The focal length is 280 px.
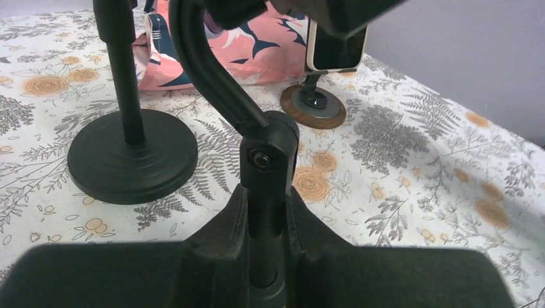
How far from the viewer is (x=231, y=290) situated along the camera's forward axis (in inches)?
2.44

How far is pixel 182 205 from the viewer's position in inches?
9.54

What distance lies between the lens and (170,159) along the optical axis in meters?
0.25

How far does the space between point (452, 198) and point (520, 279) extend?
9.4 cm

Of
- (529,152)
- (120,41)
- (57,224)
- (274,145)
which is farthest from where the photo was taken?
(529,152)

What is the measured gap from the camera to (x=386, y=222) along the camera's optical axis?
276 mm

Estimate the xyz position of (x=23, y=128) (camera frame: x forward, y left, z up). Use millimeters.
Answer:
(263, 241, 28)

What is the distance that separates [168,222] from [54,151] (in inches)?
5.20

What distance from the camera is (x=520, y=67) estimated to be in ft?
1.58

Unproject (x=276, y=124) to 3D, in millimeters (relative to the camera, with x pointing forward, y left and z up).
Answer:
(97, -1, 12)

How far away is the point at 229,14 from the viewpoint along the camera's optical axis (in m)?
0.08

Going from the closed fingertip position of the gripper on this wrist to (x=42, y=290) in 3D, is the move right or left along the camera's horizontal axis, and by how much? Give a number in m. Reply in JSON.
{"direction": "left", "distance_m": 0.024}

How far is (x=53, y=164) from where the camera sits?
0.798 feet

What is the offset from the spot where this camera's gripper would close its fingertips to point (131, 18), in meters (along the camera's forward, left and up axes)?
(0.029, 0.091, 0.109)

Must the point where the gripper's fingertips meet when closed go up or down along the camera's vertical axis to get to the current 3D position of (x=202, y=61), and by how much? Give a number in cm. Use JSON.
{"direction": "up", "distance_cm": 4.8}

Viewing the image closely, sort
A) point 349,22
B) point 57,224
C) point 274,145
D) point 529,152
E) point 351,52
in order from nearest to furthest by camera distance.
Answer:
point 349,22 → point 274,145 → point 57,224 → point 351,52 → point 529,152

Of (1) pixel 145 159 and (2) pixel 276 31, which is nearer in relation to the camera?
(1) pixel 145 159

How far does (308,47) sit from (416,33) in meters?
0.37

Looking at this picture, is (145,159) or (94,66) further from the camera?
(94,66)

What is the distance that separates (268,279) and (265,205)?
4.3 cm

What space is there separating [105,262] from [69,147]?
0.29 m

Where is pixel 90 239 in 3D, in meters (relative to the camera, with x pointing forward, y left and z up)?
(0.207, 0.139, -0.063)

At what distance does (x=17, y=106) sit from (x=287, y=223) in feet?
1.09

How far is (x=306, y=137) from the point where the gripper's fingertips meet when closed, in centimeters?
20.1

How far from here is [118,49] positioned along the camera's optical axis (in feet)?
0.60

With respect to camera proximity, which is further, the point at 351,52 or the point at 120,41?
the point at 351,52

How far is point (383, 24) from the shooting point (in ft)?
1.93
